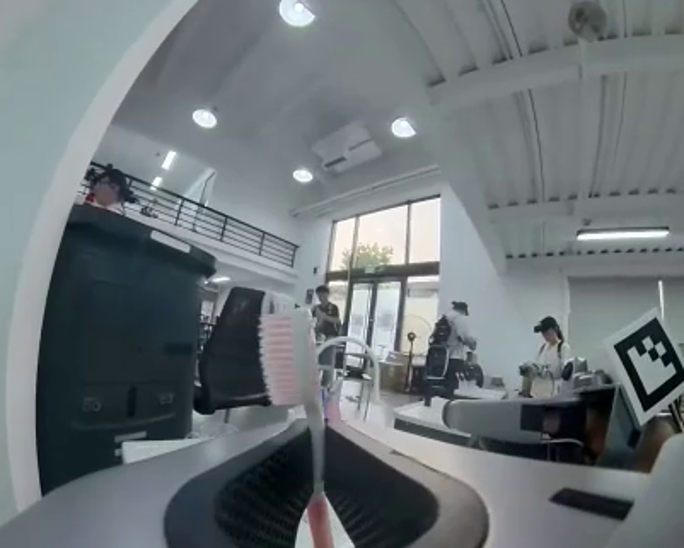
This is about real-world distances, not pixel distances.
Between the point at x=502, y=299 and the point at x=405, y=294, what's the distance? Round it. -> about 202 cm
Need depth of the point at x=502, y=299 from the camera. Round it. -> about 440 cm
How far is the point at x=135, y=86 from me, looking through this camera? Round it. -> about 359 cm
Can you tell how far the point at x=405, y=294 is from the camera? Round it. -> about 570 cm
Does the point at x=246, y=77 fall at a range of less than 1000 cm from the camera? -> yes
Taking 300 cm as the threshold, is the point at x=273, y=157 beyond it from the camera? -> yes
